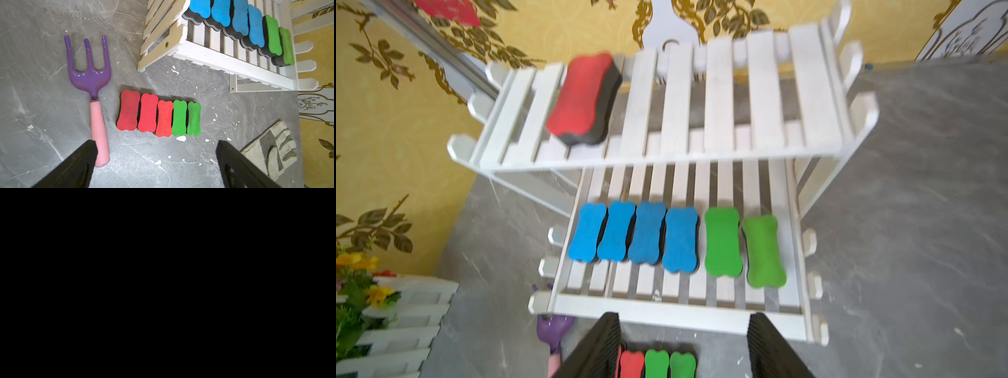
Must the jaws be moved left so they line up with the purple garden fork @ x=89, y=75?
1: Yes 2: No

1

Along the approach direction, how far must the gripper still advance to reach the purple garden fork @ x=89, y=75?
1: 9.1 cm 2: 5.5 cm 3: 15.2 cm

3

